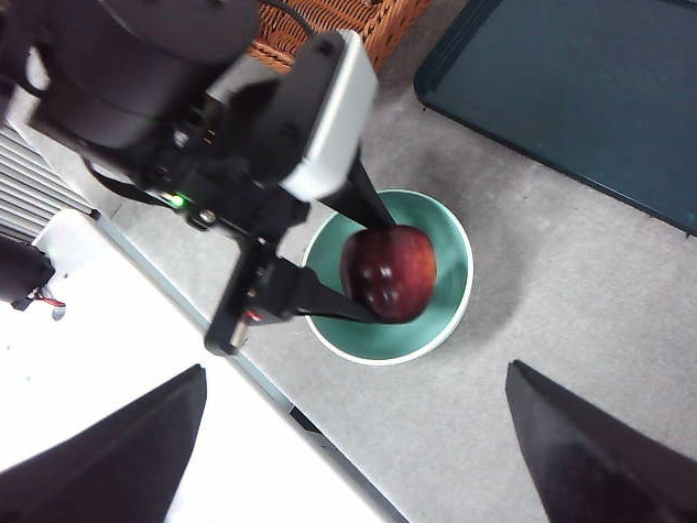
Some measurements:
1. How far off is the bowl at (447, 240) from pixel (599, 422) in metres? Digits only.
0.248
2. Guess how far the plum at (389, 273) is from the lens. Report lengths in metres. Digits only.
0.280
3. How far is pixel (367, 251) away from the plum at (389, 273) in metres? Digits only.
0.018
